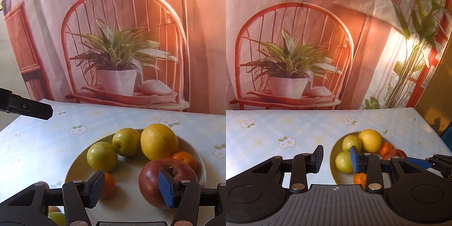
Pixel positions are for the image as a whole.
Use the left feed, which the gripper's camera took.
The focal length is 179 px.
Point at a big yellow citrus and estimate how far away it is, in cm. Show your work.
Location: (159, 141)
Edges: (140, 144), (177, 137)
Size in pixels = √((177 − 140)² + (144 − 137)²) = 38 px
True size ≈ 5.3 cm
Distance = focal length × true size / size in pixels = 179 × 5.3 / 38 = 25.0 cm
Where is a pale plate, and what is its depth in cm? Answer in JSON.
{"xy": [201, 163], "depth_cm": 22.1}
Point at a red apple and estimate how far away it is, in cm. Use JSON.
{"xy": [152, 179], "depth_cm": 17.7}
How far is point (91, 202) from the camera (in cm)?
9.2
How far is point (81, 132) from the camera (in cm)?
37.8
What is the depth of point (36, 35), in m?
0.52
